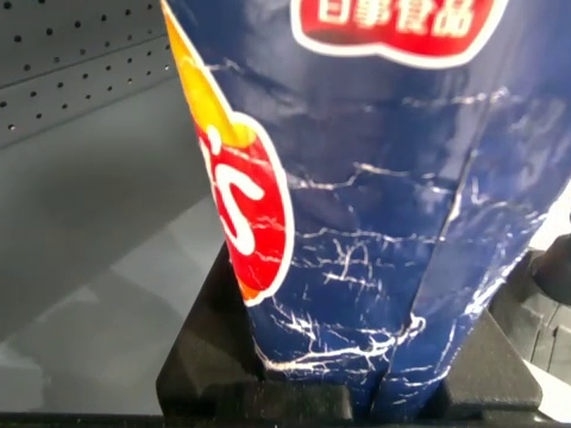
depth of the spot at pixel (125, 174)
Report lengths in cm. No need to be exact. Close to 37 centimeters.
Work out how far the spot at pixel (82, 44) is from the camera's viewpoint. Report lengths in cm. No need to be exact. The depth is 35 centimeters.
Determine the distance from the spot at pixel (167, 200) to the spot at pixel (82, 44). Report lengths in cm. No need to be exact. ~15 centimeters
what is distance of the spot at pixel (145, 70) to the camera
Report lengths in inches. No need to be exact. Around 17 inches.
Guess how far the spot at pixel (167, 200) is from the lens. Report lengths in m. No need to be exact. Its depth is about 0.36 meters.
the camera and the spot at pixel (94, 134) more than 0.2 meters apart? yes
